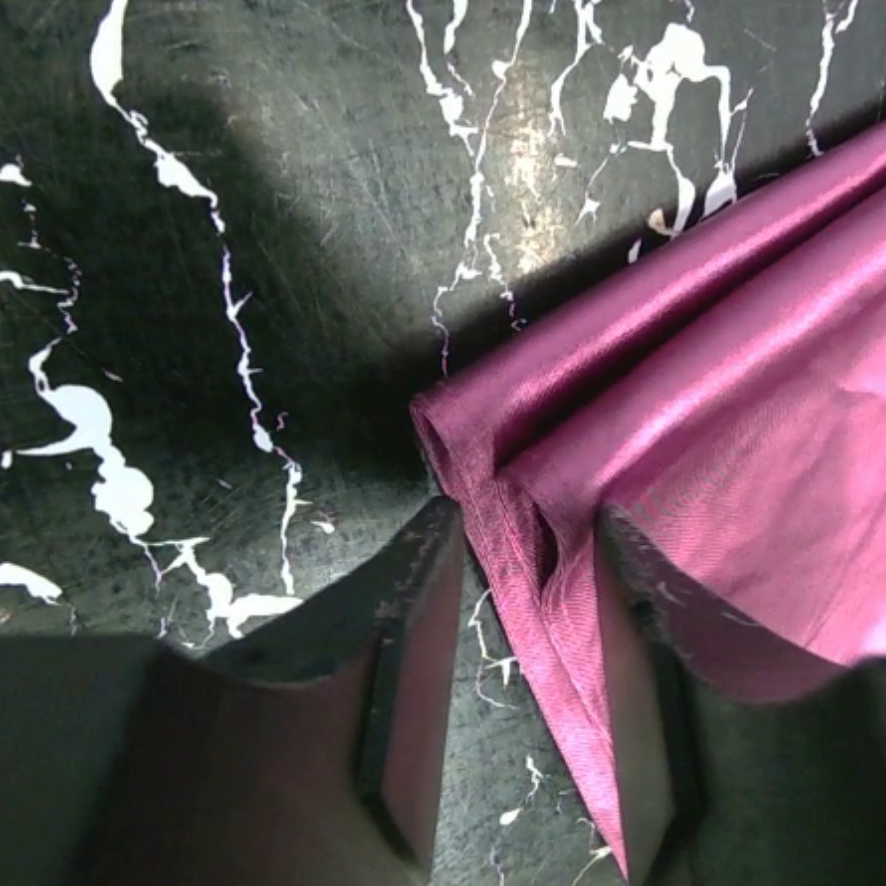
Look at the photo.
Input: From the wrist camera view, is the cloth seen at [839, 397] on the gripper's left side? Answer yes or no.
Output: no
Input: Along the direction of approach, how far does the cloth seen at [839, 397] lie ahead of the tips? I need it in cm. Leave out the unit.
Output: 6.0
